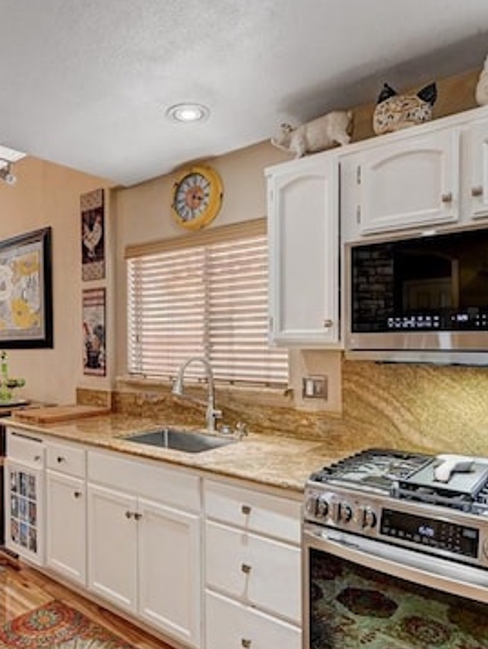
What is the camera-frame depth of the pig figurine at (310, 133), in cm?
229.1
